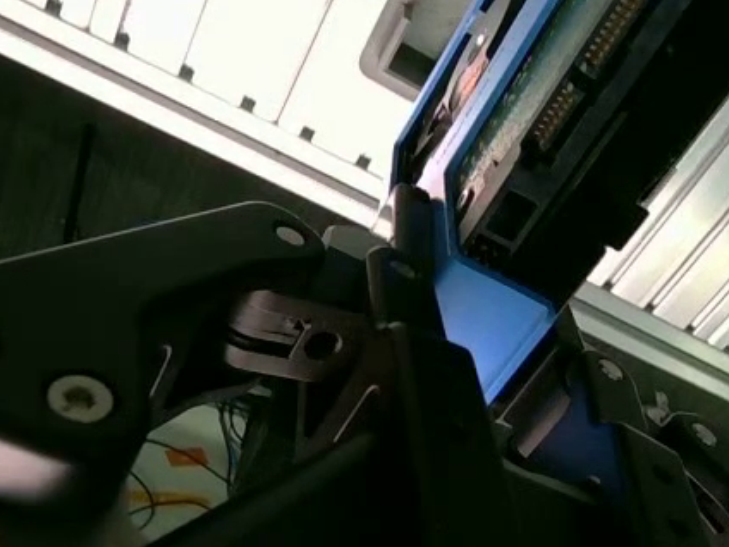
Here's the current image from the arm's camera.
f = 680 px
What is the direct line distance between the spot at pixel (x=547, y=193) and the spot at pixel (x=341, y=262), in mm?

40 millimetres

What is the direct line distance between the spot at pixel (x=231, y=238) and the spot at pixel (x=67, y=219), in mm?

1390 millimetres

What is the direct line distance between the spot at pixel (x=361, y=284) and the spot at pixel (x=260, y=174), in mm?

350 millimetres

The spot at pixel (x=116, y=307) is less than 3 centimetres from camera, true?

no

